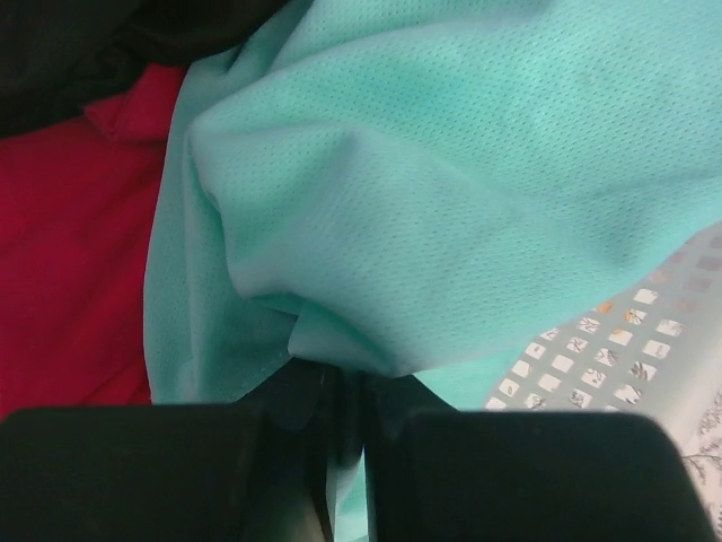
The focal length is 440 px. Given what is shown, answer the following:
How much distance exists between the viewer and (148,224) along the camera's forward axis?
0.425 ft

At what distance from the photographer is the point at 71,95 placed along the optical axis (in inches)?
4.60

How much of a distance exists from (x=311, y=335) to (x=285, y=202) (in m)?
0.030

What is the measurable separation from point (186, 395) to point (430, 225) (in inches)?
3.23

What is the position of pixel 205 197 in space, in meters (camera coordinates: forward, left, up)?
(0.108, 0.036, 0.019)

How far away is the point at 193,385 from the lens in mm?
119

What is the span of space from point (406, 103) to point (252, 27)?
2.05 inches

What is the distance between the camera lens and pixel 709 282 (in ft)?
0.537

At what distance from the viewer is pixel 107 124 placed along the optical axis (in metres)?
0.122

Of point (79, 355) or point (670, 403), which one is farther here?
point (670, 403)

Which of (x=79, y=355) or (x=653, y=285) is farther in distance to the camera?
(x=653, y=285)

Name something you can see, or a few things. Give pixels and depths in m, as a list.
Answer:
- magenta t-shirt (68, 250): 0.122 m
- mint t-shirt (451, 169): 0.098 m

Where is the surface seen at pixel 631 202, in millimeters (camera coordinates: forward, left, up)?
(99, -63, 16)

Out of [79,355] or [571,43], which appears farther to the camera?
[79,355]

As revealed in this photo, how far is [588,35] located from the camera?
0.308ft

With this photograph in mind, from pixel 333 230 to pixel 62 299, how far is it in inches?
3.35

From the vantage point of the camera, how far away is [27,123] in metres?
0.116

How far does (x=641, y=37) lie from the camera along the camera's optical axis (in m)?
0.096
